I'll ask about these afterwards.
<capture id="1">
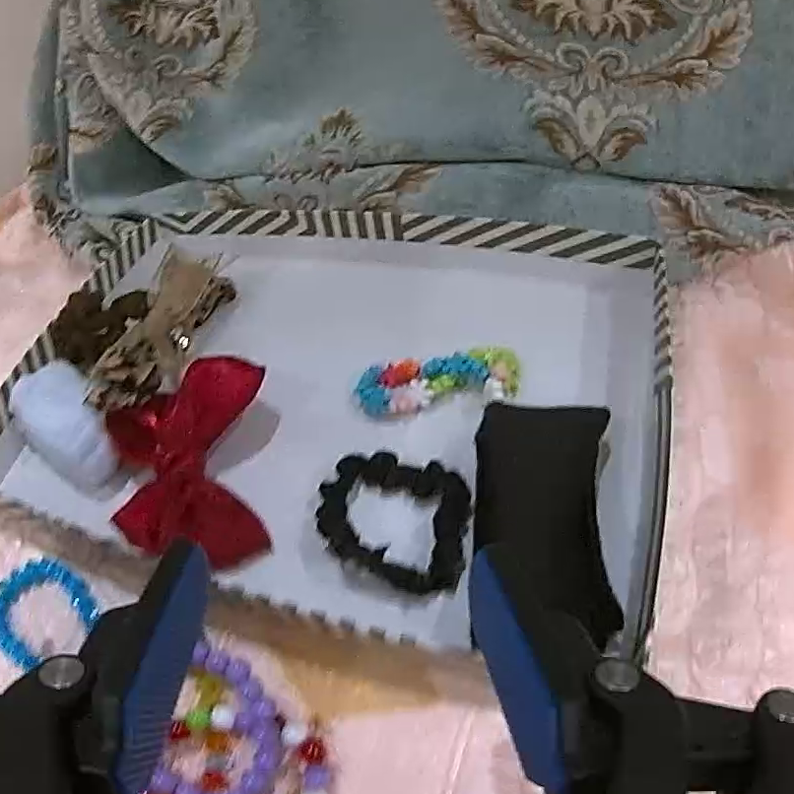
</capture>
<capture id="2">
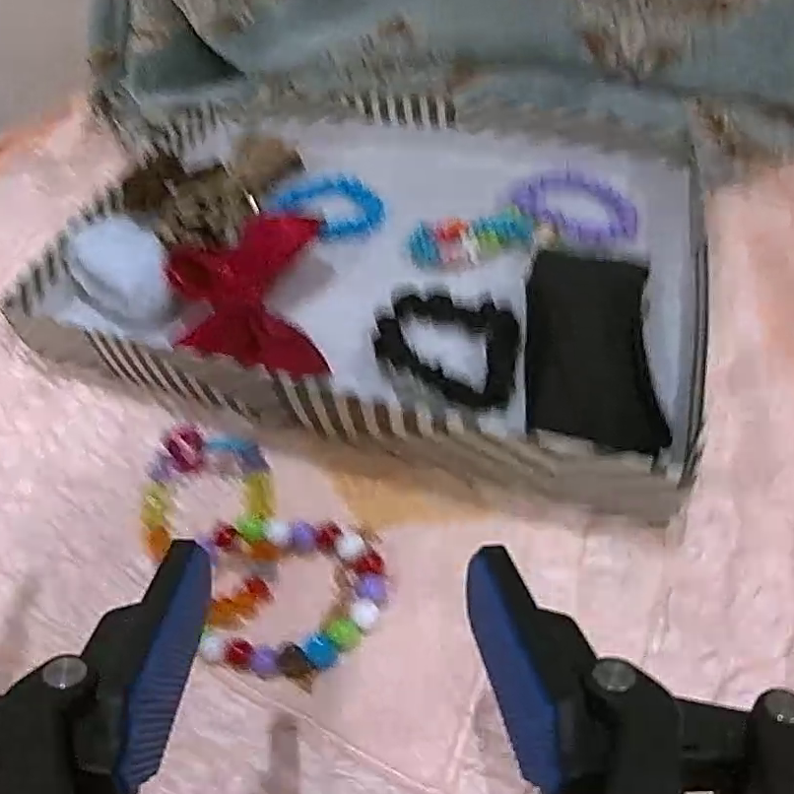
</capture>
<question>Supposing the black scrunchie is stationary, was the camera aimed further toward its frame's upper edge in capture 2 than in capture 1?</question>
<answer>No</answer>
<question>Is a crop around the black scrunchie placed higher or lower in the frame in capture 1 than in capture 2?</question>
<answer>Lower</answer>
